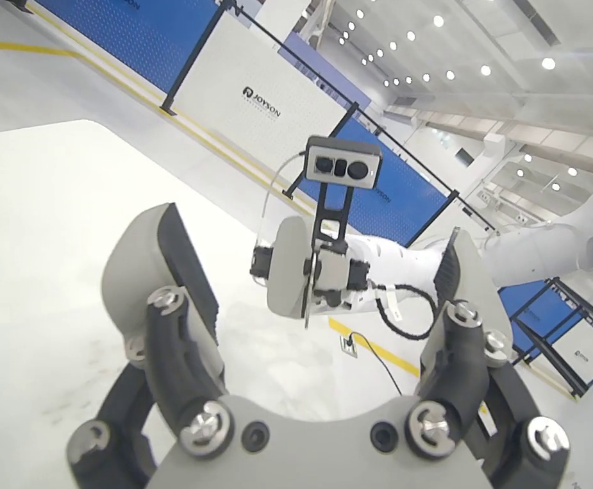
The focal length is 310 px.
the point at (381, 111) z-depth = 6.6 m
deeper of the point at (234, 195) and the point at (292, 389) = the point at (234, 195)
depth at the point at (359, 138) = 3.1 m
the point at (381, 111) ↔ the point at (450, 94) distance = 1.5 m
